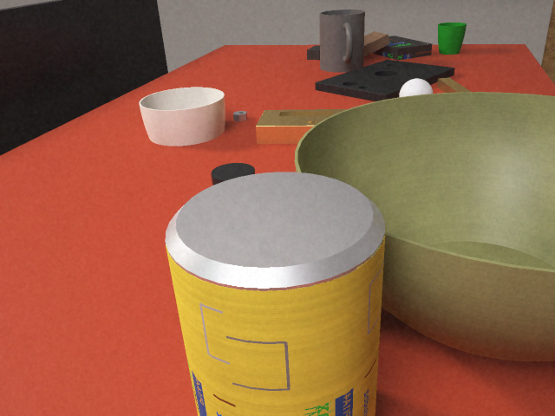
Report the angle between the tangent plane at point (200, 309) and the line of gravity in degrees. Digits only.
0
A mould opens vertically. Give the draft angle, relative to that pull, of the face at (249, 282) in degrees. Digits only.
44
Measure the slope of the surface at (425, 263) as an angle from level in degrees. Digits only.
84
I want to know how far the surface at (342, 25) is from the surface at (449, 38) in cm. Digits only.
22
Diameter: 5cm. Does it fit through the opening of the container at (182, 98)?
yes
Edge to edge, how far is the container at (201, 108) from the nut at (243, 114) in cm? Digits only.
2
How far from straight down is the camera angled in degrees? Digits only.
62
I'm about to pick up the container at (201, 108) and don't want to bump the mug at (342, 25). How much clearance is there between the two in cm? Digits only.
27
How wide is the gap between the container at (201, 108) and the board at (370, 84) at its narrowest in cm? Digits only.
18
